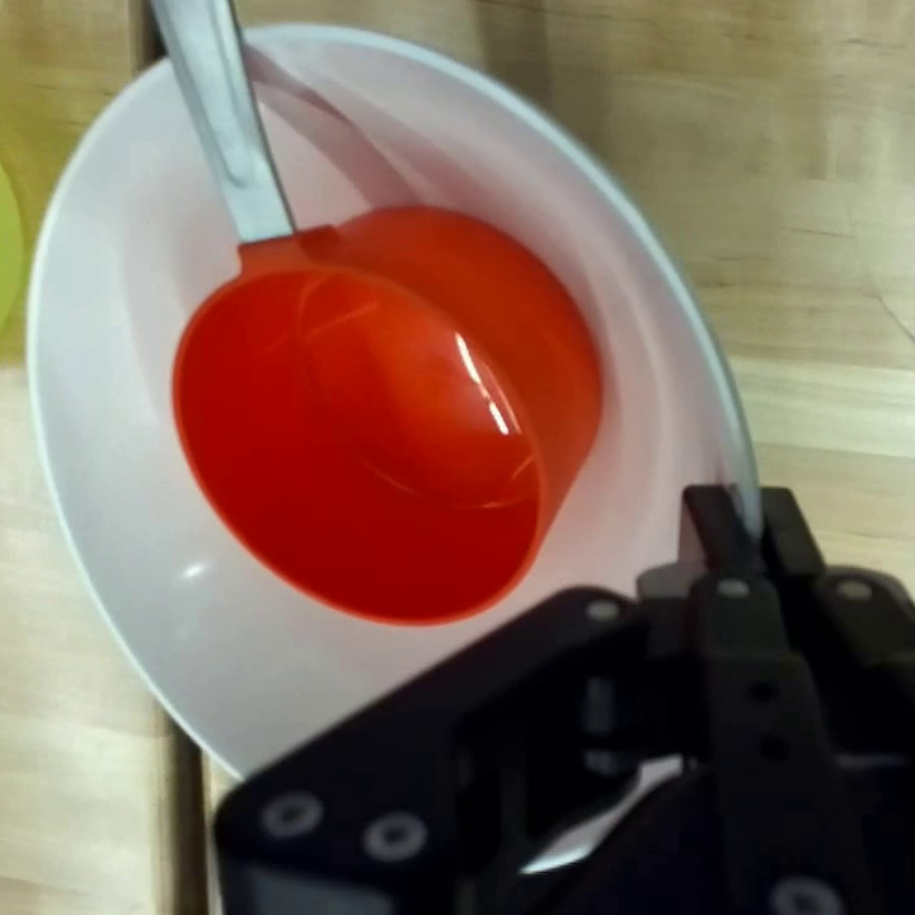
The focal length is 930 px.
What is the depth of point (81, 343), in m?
0.214
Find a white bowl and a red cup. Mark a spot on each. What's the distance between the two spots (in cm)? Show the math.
White bowl: pixel (263, 665), depth ≈ 24.8 cm
Red cup: pixel (388, 370), depth ≈ 23.6 cm
Gap in the image plane ≈ 8.5 cm
Depth gap = 24.8 - 23.6 = 1.2 cm
Distance = √(gap in the image plane² + depth gap²) = √(8.5² + 1.2²) = 8.6 cm
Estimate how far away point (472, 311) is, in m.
0.185
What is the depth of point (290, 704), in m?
0.246
